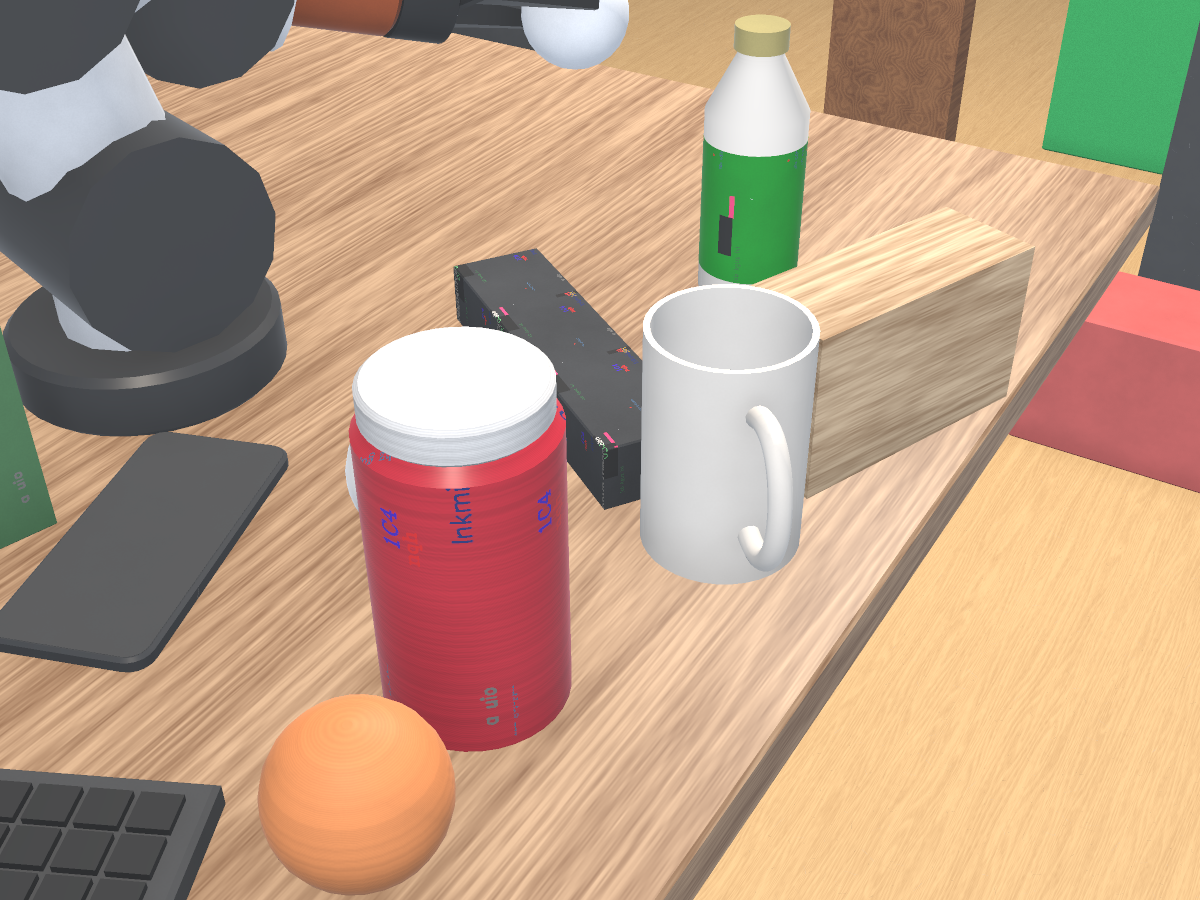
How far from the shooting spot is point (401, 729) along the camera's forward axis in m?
0.467

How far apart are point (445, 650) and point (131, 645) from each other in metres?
0.157

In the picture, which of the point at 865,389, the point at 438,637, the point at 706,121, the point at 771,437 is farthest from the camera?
the point at 706,121

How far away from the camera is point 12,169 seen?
655mm

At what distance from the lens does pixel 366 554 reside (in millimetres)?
507

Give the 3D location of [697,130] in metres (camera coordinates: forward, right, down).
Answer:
(1.036, 0.072, -0.235)

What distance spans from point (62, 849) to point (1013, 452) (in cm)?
167.8

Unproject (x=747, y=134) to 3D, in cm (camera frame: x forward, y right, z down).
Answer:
(76.1, 8.0, -17.1)

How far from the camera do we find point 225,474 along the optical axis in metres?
0.675

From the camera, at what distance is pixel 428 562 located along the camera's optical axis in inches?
18.93

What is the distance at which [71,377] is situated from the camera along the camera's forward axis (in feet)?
2.291

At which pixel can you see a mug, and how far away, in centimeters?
(725, 430), 57.3 centimeters

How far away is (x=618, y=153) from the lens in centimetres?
100.3

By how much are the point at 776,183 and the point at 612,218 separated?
0.166m

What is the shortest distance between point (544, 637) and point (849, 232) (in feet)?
1.544

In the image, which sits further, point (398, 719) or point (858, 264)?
point (858, 264)

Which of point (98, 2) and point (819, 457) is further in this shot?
point (819, 457)

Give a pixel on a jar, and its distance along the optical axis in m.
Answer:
(466, 531), 0.472 m

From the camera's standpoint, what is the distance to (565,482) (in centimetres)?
50.0
